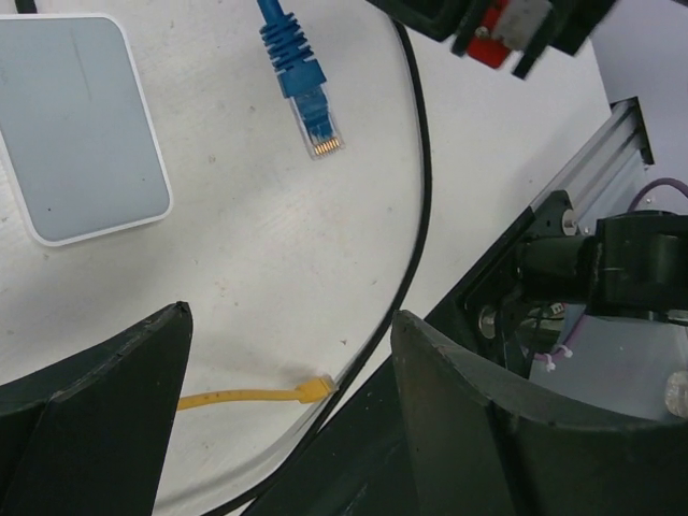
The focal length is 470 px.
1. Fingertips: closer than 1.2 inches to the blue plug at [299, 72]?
no
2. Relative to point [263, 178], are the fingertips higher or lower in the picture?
lower
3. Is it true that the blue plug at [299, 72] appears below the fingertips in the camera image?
no
